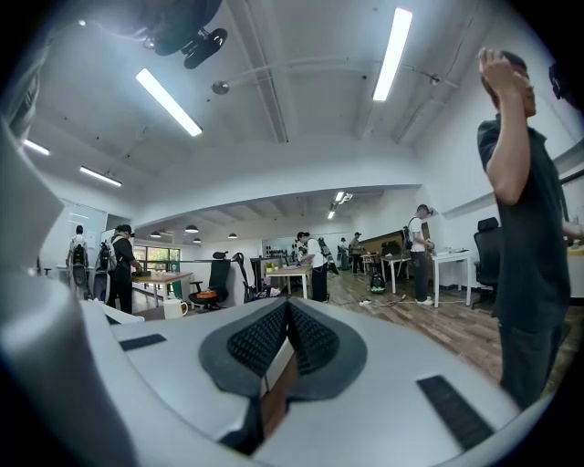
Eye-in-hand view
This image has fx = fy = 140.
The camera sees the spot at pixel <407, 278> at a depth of 308.0 centimeters.
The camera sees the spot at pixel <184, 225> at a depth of 530.4 centimeters.
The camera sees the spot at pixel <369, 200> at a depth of 488.0 centimeters.
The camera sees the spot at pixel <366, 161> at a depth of 233.3 centimeters.
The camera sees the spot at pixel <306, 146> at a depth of 255.9 centimeters.
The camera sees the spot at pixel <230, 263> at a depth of 220.2 centimeters.
